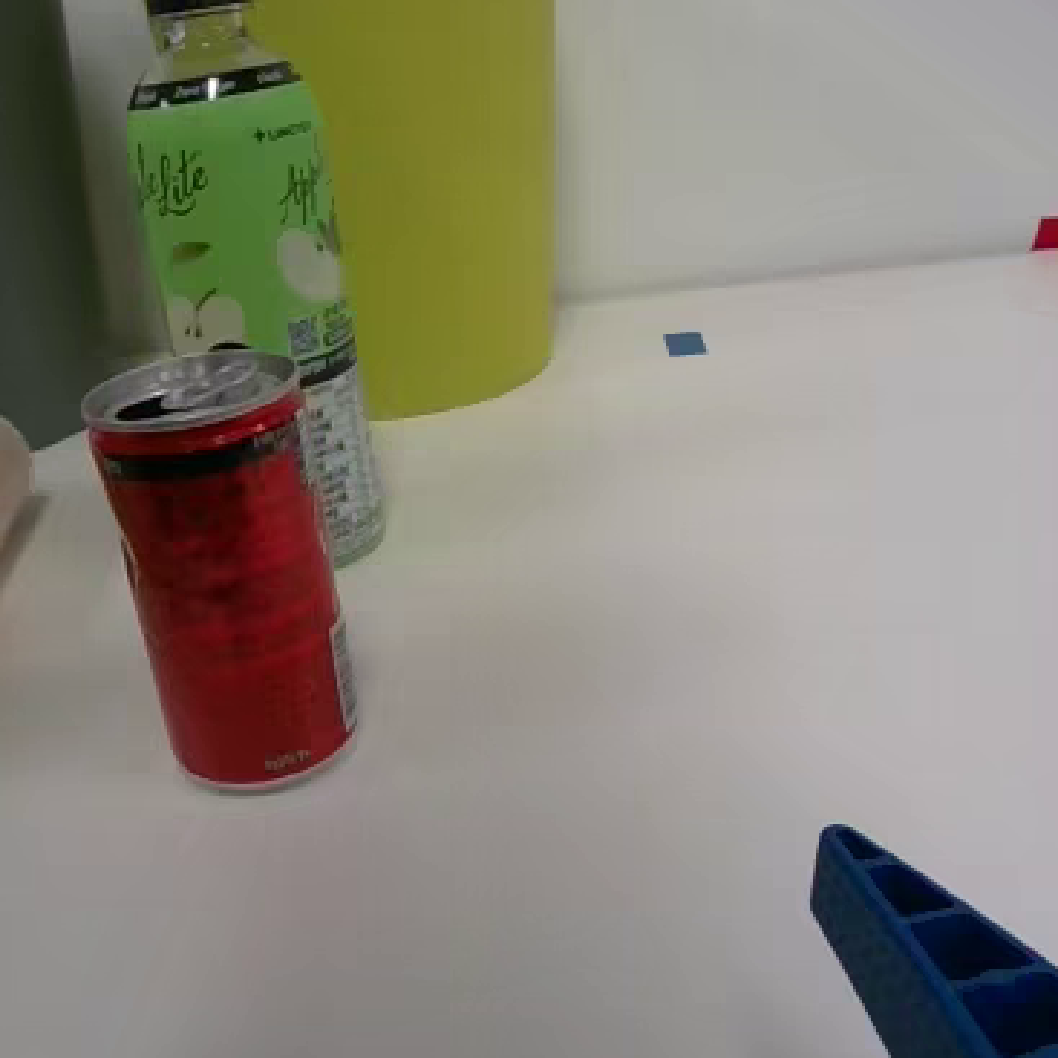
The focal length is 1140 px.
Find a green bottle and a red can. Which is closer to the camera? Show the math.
Green bottle: at (229, 168), depth ~ 33.9 cm
Red can: at (214, 500), depth ~ 25.7 cm
Compare the depths: 25.7 < 33.9
Closer to the camera: red can
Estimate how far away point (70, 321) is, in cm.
56.9
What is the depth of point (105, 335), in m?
0.606
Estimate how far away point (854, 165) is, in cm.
64.4
